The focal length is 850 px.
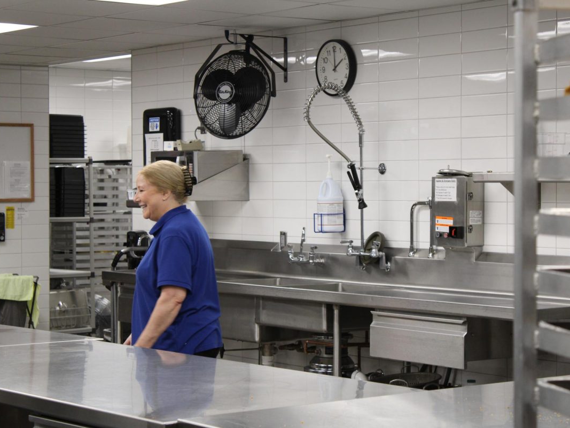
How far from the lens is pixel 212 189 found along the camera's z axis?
5698 millimetres

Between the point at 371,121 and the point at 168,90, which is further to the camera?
the point at 168,90

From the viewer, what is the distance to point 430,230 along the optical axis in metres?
4.68

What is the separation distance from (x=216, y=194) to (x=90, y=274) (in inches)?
109

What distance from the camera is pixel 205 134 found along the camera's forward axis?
6.11m

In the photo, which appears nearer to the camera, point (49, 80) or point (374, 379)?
point (374, 379)

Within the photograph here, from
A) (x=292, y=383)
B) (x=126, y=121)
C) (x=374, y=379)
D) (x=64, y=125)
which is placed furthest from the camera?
(x=126, y=121)

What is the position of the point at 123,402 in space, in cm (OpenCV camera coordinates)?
(-39, 45, 204)

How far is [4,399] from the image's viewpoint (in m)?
2.22

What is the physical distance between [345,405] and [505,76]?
297 cm

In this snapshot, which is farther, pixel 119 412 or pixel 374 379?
pixel 374 379

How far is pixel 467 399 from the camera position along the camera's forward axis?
81.3 inches

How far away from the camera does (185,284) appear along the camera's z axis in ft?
9.66

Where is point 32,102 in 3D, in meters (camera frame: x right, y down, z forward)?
(-2.19, -0.96, 7.38)

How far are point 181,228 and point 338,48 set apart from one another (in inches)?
101

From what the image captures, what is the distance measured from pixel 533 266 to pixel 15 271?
674cm

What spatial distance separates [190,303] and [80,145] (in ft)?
17.3

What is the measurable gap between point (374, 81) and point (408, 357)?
1738mm

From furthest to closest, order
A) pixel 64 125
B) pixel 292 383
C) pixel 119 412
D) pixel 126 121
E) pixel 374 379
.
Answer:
pixel 126 121 → pixel 64 125 → pixel 374 379 → pixel 292 383 → pixel 119 412

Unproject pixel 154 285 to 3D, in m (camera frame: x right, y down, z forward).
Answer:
(-0.46, 0.25, 3.02)

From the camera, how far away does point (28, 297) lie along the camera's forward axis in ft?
21.4

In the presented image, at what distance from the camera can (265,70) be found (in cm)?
538

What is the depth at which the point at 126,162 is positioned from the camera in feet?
28.9
